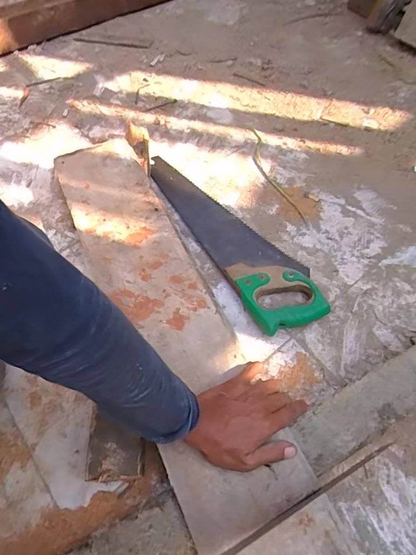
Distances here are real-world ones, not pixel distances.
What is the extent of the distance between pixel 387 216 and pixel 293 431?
0.473 metres

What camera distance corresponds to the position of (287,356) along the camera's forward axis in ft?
1.847

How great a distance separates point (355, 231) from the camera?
695 millimetres

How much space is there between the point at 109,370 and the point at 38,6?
52.78 inches

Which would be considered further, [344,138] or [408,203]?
[344,138]

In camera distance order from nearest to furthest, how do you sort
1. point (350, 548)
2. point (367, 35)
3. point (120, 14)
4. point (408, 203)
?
1. point (350, 548)
2. point (408, 203)
3. point (367, 35)
4. point (120, 14)

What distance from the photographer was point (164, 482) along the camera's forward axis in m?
0.479

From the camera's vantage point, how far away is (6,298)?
21.2cm

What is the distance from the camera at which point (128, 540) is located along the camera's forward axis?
401 millimetres

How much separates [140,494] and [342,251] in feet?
1.671

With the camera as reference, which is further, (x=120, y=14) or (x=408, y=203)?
(x=120, y=14)

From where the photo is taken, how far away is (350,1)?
1268mm

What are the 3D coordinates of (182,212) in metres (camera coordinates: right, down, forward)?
(-0.050, -0.129, 0.725)

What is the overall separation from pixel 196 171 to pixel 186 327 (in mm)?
420

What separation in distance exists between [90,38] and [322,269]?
1074 millimetres

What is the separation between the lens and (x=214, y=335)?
50.9cm

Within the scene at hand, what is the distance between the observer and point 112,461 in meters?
0.447

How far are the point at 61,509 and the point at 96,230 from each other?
0.410 metres

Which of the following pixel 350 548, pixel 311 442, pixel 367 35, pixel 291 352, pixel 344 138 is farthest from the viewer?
pixel 367 35

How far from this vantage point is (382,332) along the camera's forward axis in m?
0.580

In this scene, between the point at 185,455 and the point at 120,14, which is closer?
the point at 185,455

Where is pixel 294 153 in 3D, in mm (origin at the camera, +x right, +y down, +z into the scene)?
(197, -284, 829)

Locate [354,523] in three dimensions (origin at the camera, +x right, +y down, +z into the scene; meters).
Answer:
(0.181, 0.303, 0.447)
